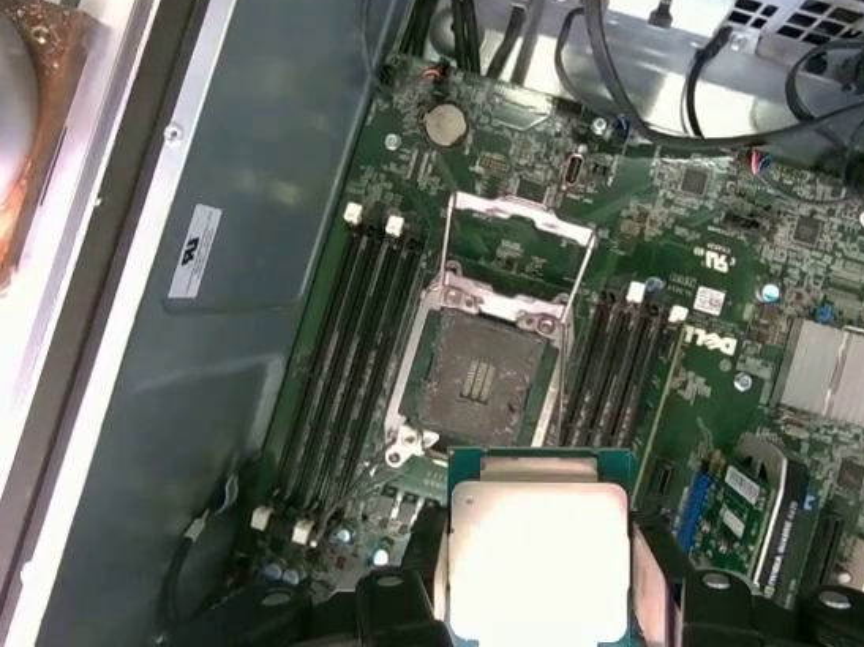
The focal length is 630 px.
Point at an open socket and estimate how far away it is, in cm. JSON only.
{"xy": [477, 381], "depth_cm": 29.9}
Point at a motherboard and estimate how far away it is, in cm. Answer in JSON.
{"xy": [743, 286], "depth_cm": 30.0}
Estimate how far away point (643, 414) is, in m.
0.296
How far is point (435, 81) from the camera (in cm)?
29.9
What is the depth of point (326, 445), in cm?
30.1
